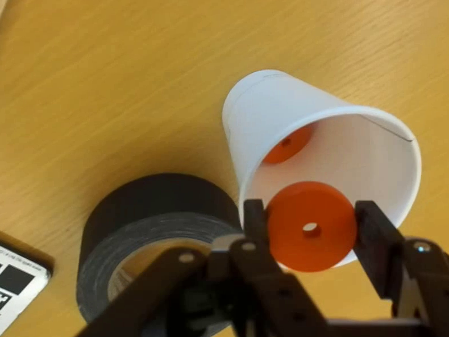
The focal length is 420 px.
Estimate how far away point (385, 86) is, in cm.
29.5
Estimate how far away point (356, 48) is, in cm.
27.6
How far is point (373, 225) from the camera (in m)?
0.147
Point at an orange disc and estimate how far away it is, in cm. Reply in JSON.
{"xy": [310, 211], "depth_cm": 16.4}
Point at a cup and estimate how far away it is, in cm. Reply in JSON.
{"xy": [277, 131], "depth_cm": 17.2}
